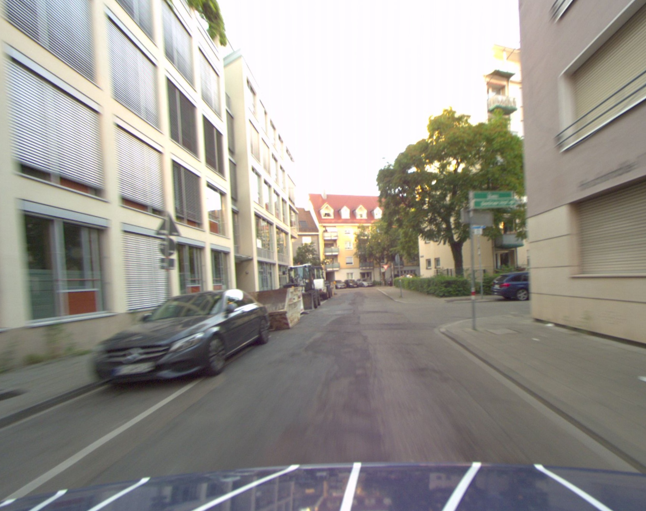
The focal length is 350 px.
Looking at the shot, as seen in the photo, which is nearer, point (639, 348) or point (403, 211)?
point (639, 348)

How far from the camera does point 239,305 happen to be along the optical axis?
7823mm

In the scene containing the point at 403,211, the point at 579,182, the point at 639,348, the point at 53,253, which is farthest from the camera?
the point at 403,211

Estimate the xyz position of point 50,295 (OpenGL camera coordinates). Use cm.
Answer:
(-621, -98, -880)

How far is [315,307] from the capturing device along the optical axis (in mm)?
18670

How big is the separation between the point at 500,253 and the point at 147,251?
105 ft

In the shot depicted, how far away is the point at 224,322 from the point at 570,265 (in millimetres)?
7180

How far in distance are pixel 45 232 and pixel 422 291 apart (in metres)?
22.3

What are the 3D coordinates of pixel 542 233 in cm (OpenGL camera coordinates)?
(544, 53, -827)

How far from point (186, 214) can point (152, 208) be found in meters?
2.49

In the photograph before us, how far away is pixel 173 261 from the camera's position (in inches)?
551

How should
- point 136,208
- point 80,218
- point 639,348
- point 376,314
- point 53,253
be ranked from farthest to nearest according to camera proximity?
point 376,314
point 136,208
point 80,218
point 53,253
point 639,348

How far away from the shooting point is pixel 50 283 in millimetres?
8818

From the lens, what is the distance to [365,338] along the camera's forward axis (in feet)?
29.7

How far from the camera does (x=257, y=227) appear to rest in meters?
25.9

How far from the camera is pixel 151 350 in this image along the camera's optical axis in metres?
5.19

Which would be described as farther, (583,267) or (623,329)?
(583,267)

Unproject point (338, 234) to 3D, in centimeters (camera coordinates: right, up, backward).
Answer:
(327, 371, -6528)

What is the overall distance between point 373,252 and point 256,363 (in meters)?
57.3

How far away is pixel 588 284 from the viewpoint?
6471 mm

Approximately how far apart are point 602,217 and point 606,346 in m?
2.49

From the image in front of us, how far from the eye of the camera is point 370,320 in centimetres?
1207
